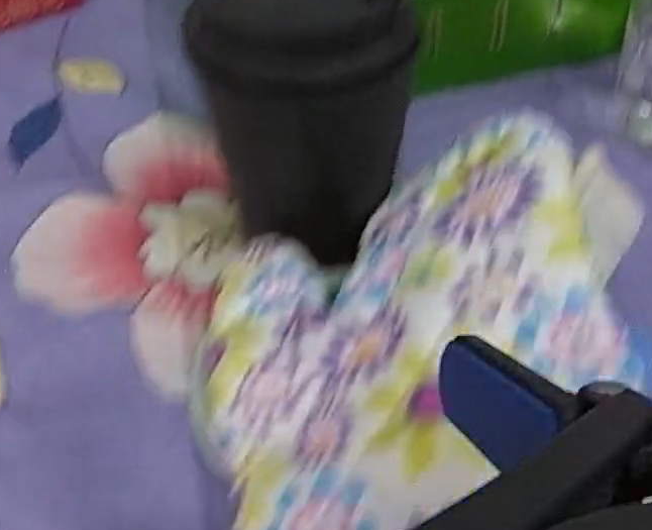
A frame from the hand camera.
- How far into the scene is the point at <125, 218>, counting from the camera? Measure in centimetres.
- 33.9cm.
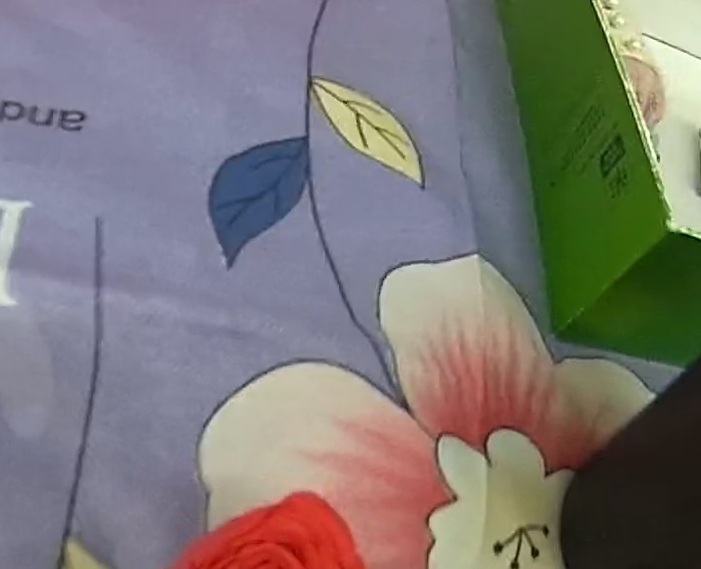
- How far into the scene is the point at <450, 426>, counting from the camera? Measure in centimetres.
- 20.6cm.
